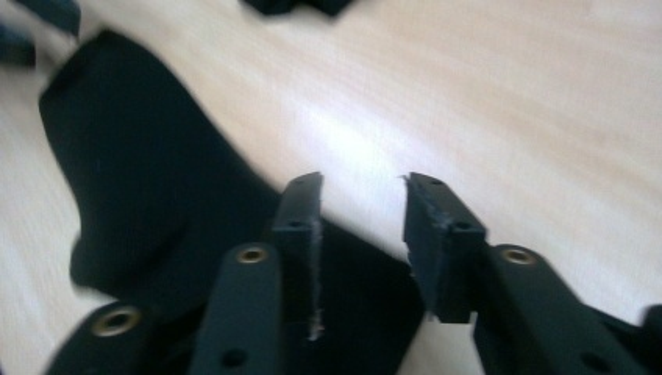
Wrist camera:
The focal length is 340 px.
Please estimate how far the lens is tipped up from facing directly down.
30°
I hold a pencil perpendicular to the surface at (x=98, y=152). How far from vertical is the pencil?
4°
